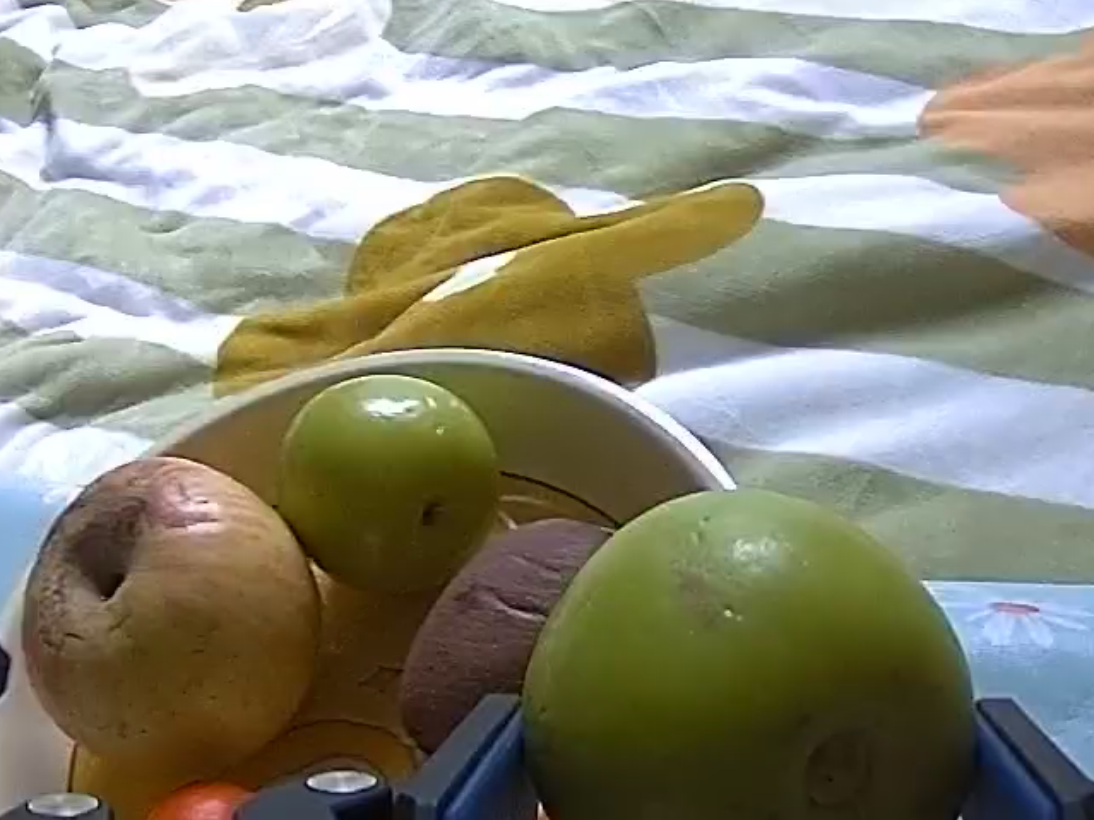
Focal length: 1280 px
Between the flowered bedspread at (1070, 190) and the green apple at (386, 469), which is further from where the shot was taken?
The flowered bedspread
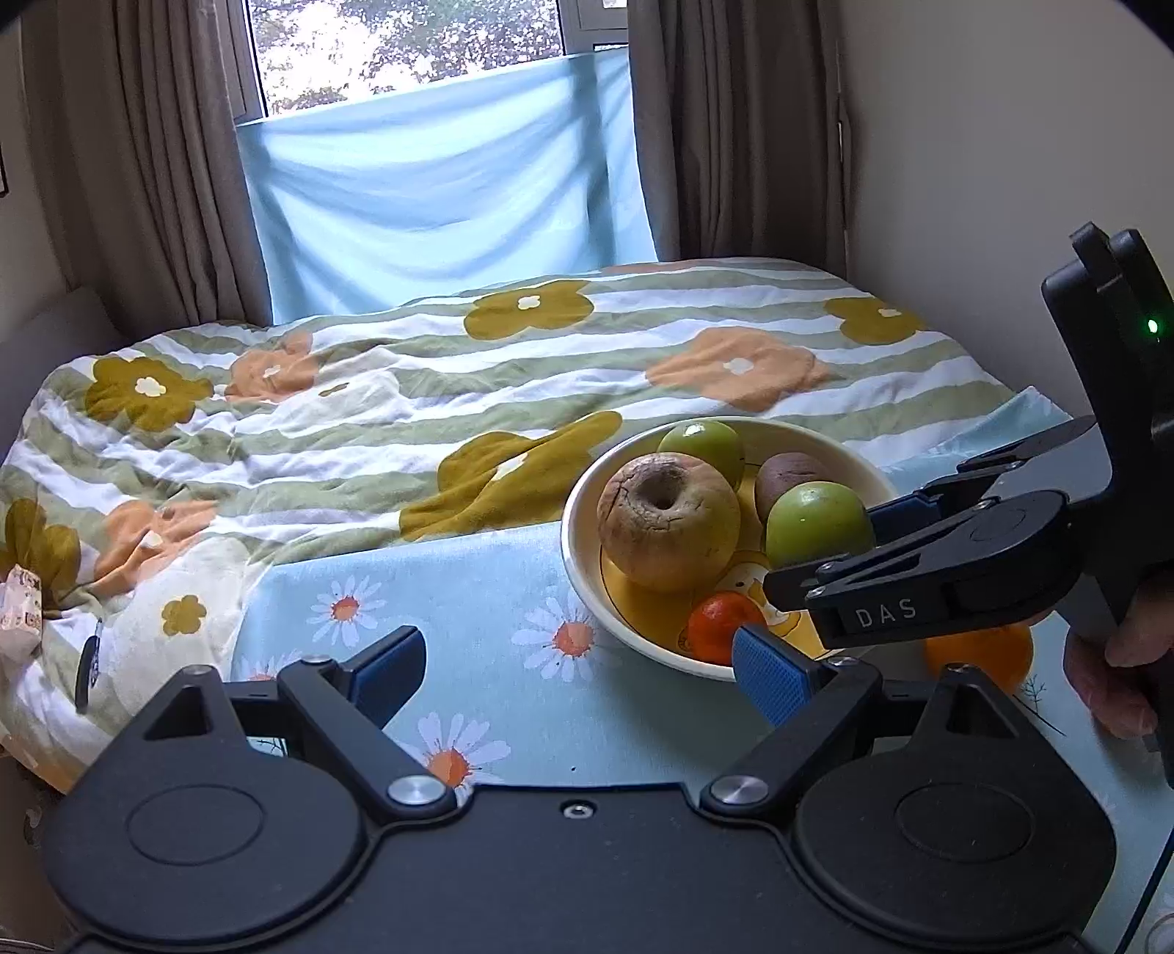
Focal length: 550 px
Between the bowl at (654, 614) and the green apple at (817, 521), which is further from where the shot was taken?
The bowl
